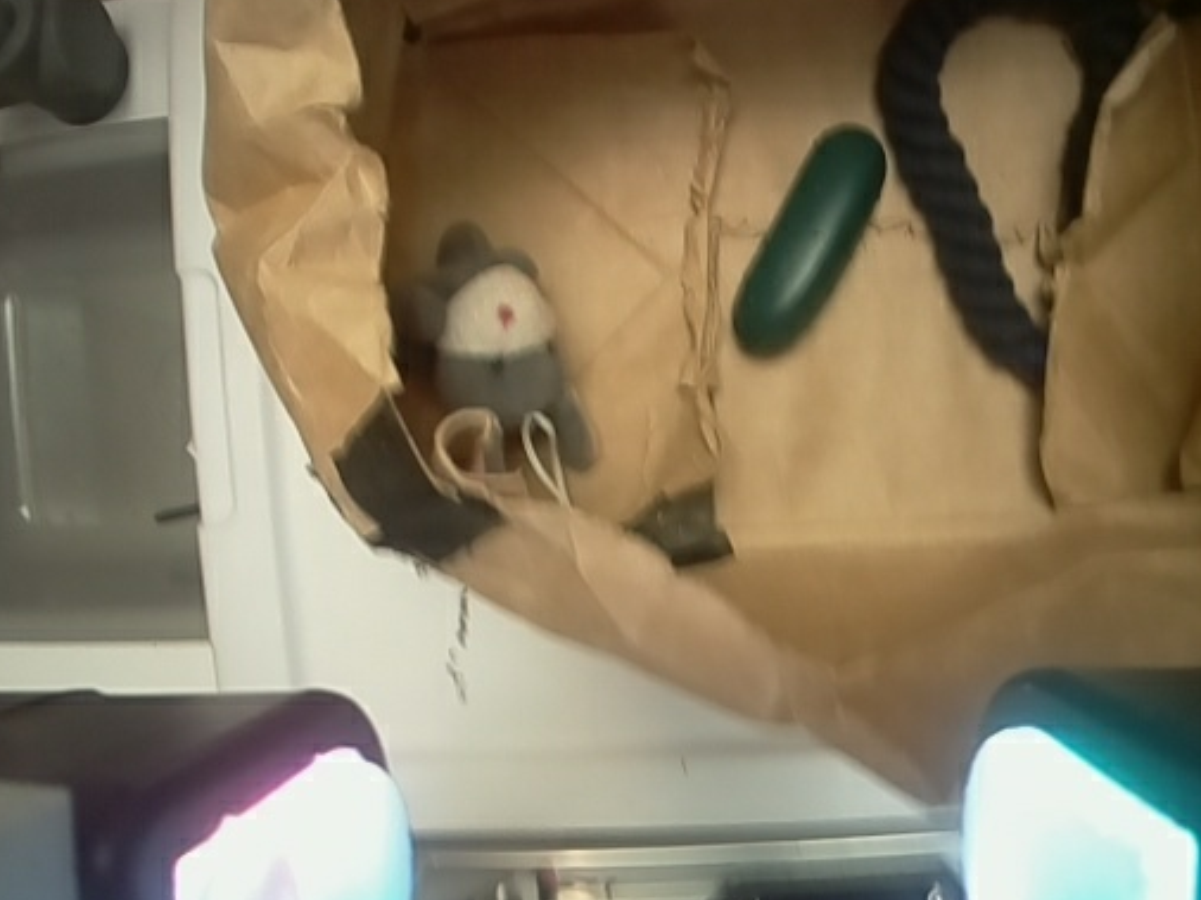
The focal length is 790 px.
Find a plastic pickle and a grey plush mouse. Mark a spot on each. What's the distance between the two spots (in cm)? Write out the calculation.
Plastic pickle: at (812, 241), depth ≈ 22.3 cm
Grey plush mouse: at (501, 345), depth ≈ 20.0 cm
Offset in the image plane ≈ 9.1 cm
Depth offset = 22.3 − 20.0 = 2.3 cm
Distance = √(offset in the image plane² + depth offset²) = √(9.1² + 2.3²) = 9.4 cm
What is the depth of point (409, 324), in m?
0.196
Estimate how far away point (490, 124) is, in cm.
23.8
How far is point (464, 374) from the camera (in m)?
0.198
